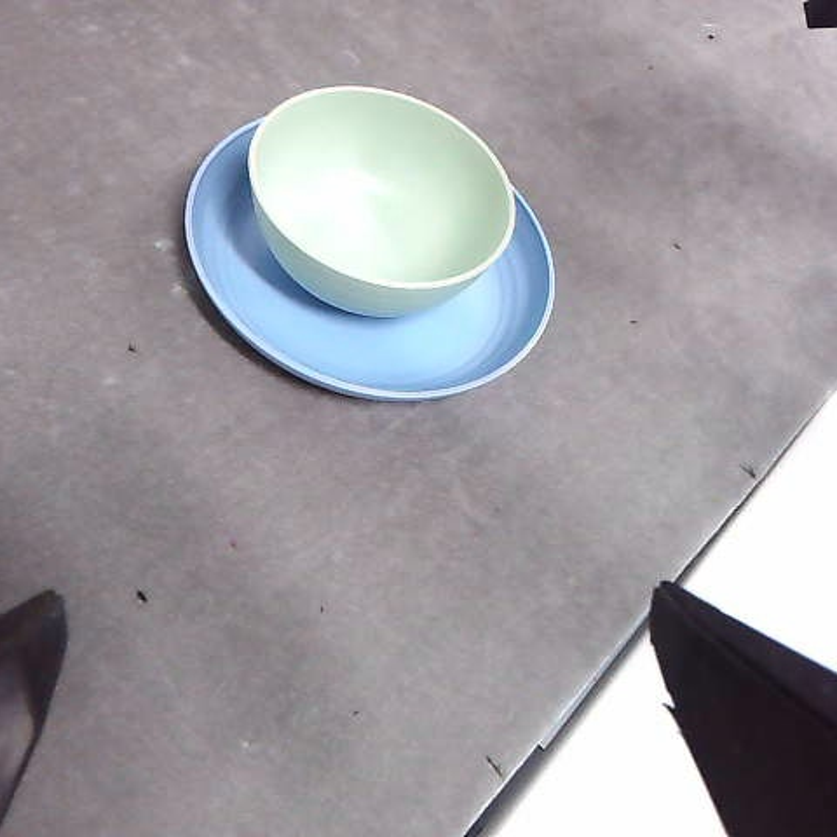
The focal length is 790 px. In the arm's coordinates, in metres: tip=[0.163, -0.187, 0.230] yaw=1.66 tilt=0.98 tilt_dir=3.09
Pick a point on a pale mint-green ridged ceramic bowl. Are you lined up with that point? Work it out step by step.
Pale mint-green ridged ceramic bowl: at (381, 199)
Spot straight below the gripper: (258, 820)
Error right in the picture ≈ 0.047 m
Error up in the picture ≈ 0.322 m
Picture right, in the arm's axes = (cos(yaw), sin(yaw)) = (cos(1.66), sin(1.66)) = (-0.089, 0.996)
Picture up, in the arm's axes = (-sin(yaw), cos(yaw)) = (-0.996, -0.089)
Move = error right × picture right + error up × picture up = 0.047 × (-0.089, 0.996) + 0.322 × (-0.996, -0.089) = (-0.325, 0.018) m
Target = tip + move = (0.163, -0.187) + (-0.325, 0.018) = (-0.162, -0.169) m
Length of the move = √((-0.325)² + 0.018²) = 0.325 m
Lined up (within 0.02 m)? 0.325 ≥ 0.02, so no
